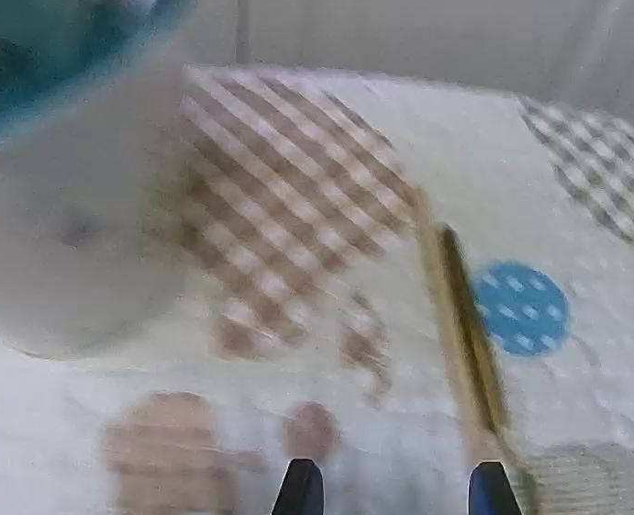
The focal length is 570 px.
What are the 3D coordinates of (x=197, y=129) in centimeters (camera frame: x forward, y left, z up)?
(25.3, 5.5, 5.9)

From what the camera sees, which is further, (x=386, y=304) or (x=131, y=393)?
(x=386, y=304)

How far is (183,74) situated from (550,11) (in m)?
0.521

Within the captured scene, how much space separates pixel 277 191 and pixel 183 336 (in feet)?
0.243

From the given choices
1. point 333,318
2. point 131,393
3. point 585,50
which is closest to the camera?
point 131,393

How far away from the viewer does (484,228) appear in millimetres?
233

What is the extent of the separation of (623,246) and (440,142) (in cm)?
9.9

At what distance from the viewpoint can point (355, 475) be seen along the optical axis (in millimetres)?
171

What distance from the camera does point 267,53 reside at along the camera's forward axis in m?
0.598

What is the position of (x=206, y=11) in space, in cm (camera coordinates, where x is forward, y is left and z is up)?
(54.8, 12.0, 25.9)

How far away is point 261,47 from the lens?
591 mm

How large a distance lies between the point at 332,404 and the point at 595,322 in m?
0.115

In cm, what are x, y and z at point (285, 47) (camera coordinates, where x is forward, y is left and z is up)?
(59.1, 3.9, 23.1)

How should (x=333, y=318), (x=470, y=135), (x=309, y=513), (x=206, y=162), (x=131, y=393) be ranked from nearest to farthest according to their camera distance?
(x=309, y=513) → (x=131, y=393) → (x=333, y=318) → (x=206, y=162) → (x=470, y=135)

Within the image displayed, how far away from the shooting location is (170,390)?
18.4 centimetres

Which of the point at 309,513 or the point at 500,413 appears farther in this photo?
the point at 500,413

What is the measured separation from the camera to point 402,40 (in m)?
0.577

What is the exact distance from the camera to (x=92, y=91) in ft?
0.346

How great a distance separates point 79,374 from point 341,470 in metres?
0.098

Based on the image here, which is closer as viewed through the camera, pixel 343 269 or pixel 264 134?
pixel 343 269

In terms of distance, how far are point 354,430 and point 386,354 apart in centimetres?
3.1

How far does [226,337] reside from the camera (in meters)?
0.196

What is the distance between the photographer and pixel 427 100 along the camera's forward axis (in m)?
0.276
